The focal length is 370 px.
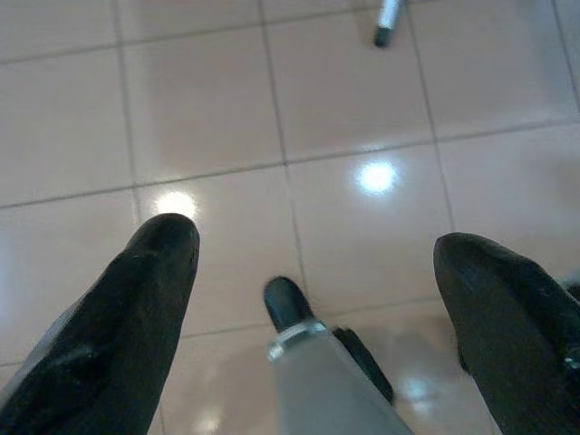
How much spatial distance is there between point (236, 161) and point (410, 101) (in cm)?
34.1

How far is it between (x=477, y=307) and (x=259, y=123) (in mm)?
636

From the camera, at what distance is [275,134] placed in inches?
26.61

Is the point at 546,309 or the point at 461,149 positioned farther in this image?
the point at 461,149

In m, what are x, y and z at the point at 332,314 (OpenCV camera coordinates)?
(0.070, 0.174, 0.655)

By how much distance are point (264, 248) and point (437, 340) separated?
0.346 m

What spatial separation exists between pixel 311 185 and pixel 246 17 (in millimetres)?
343

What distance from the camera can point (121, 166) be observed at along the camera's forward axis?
2.220 ft

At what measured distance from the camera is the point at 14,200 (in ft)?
2.199

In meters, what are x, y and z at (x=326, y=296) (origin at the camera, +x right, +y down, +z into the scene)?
(0.060, 0.143, 0.657)

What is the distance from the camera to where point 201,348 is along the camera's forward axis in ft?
2.128

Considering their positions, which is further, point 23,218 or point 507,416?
point 23,218

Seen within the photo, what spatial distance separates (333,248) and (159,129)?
1.280ft

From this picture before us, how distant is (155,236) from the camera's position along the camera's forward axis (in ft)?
0.276

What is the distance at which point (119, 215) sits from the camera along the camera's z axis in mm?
671

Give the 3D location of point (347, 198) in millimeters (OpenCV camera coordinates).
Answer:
(99, -32, 668)

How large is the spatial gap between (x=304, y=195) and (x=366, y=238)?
13.7 cm

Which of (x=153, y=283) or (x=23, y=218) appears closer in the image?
(x=153, y=283)

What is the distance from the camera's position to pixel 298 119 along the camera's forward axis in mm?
679

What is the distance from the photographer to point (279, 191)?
2.195 ft

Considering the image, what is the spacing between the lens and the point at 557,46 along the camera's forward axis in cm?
71.8
